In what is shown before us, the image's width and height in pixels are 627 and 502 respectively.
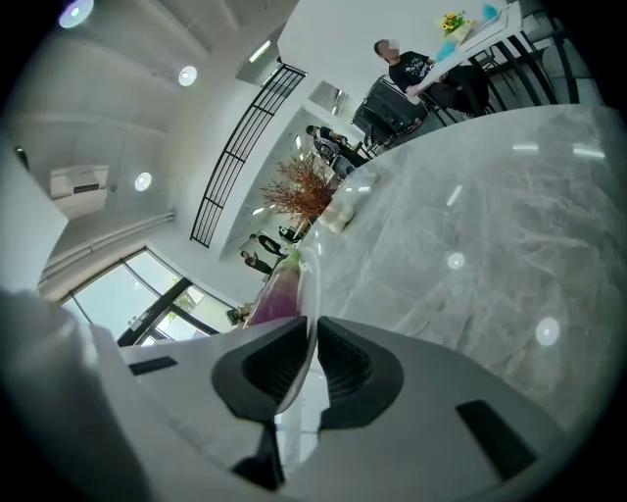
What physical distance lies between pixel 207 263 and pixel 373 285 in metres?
5.20

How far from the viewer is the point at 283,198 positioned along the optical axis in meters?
0.40

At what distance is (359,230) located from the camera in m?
0.34

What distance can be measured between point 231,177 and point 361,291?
4803mm

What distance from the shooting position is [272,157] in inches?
150.84

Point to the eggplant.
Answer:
(276, 291)

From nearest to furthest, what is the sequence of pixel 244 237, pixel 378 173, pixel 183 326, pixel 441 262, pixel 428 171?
1. pixel 441 262
2. pixel 428 171
3. pixel 378 173
4. pixel 183 326
5. pixel 244 237

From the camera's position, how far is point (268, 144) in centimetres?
343.6

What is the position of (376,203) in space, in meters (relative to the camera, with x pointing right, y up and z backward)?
(0.155, 0.104, -0.329)

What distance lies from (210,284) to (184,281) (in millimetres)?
791

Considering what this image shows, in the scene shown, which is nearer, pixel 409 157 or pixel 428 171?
pixel 428 171

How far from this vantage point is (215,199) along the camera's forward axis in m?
3.99

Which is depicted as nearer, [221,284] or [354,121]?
[354,121]

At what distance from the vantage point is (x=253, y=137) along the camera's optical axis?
11.234 feet

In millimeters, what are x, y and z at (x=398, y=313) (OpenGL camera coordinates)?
(94, -72, -140)

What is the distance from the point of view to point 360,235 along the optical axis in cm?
32.3

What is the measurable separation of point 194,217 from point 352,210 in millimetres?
5515

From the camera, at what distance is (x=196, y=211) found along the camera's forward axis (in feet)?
13.26
